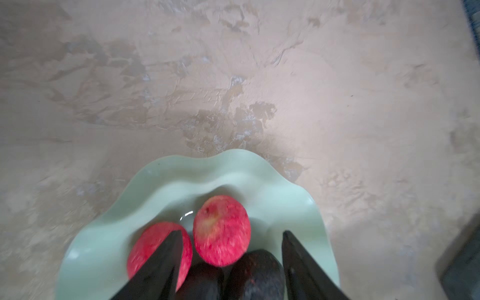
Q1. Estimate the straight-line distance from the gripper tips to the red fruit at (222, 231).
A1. 0.052 meters

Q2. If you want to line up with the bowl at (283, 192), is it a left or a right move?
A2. Right

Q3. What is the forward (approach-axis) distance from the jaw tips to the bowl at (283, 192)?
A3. 0.061 meters

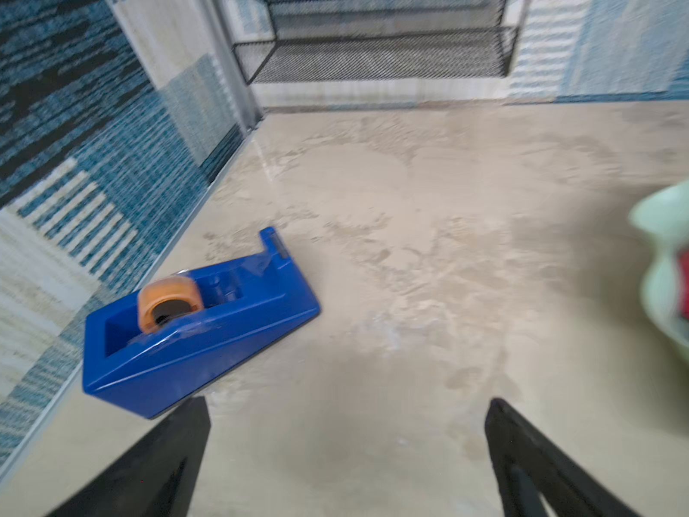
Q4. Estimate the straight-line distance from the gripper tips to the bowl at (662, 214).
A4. 0.254 meters

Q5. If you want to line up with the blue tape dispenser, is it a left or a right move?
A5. Left

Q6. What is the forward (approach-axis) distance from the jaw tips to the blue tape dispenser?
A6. 0.090 meters

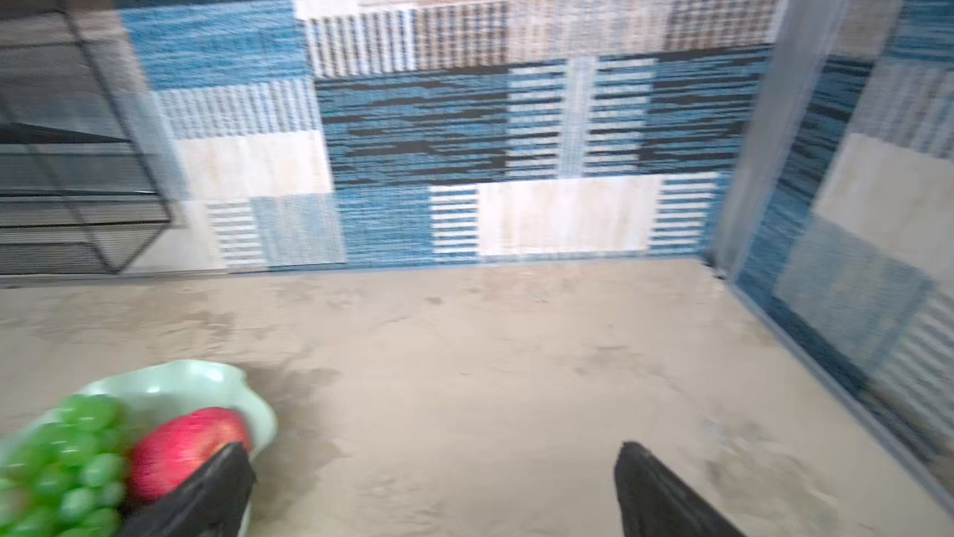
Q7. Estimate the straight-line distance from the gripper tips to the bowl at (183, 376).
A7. 0.335 meters

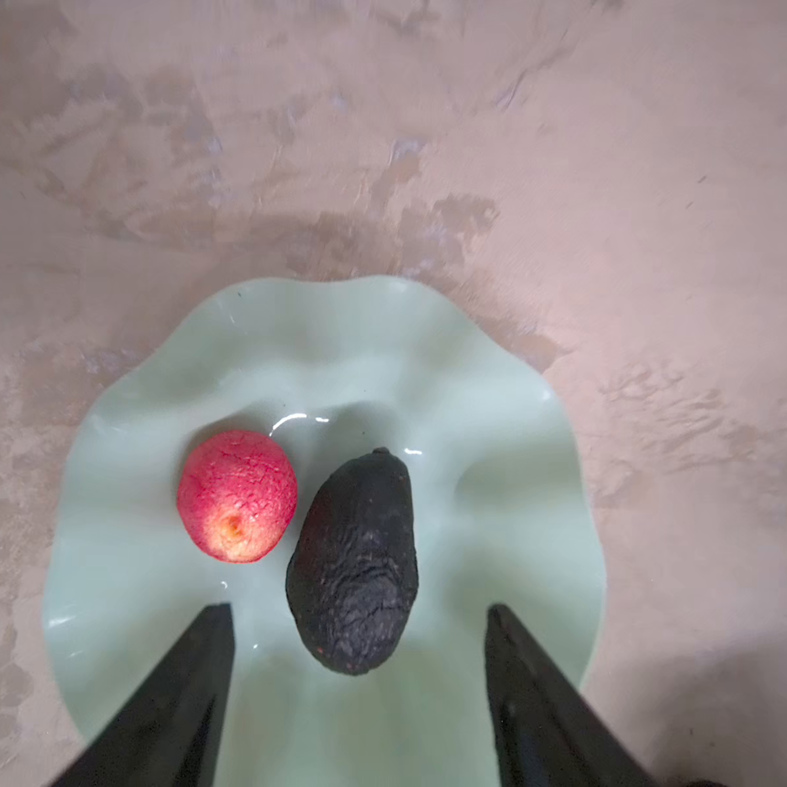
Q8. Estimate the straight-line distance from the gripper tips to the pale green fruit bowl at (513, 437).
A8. 0.136 meters

